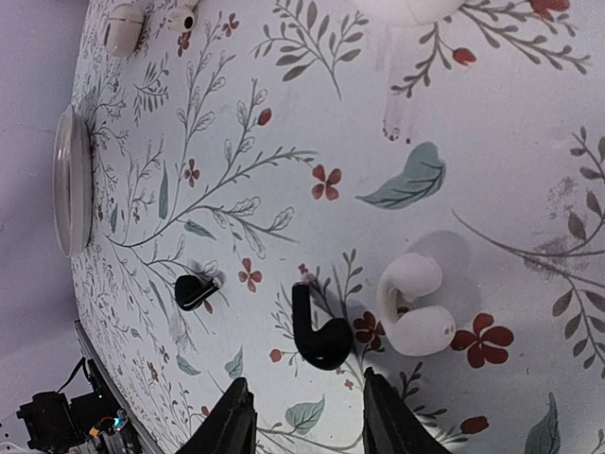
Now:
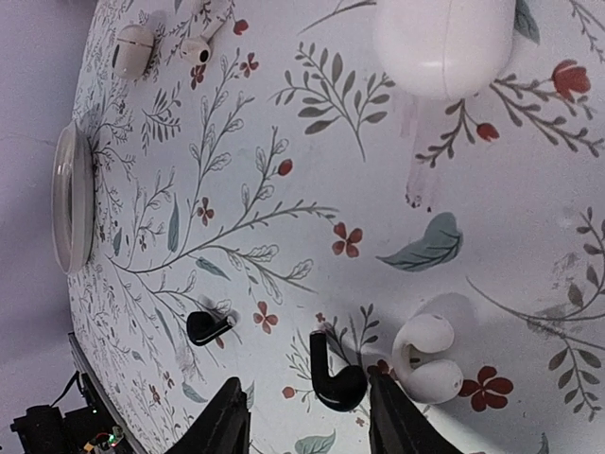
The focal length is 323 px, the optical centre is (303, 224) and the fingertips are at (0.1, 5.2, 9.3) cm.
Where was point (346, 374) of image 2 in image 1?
[330, 327]
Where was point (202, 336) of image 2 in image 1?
[190, 299]
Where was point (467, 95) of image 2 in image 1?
[438, 19]
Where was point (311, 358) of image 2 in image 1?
[294, 313]
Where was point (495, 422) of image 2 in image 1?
[496, 380]
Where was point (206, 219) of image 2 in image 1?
[193, 181]
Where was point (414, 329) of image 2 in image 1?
[398, 270]
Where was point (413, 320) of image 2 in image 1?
[397, 260]
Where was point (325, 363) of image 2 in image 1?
[309, 318]
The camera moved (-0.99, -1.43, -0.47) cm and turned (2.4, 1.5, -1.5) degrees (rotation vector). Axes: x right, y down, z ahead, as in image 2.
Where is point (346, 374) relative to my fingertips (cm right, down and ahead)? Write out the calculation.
In image 1: (330, 327)
Lens distortion: too large to triangulate
Depth ≈ 10.4 cm
Right of the camera ≈ 1.5 cm
Down from the camera ≈ 5.2 cm
Offset = (right, down, depth) - fingertips = (1.5, 5.2, 10.4) - (0.1, 5.2, 9.3) = (1.4, 0.0, 1.1) cm
Between the fingers? maybe
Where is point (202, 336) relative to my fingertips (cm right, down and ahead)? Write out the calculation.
In image 1: (190, 299)
Lens distortion: small
Without the rotation = (190, 299) rotated by (-2.4, -1.5, 1.5) degrees = (177, 311)
Parallax in x = 177 - 202 = -25 px
Pixels from centre = 177 - 303 = -126 px
Depth = (focal length · move right - pixels from centre · move ahead) / parallax = (323 · (-0.99) - (-126) · (-0.47)) / (-25) = (-319.77 - 59.22) / (-25) = -378.99 / (-25) = 15.2 cm
Right of the camera ≈ -5.1 cm
Down from the camera ≈ 5.6 cm
Offset = (right, down, depth) - fingertips = (-5.1, 5.6, 15.2) - (0.1, 5.2, 9.3) = (-5.2, 0.4, 5.9) cm
Between the fingers? no
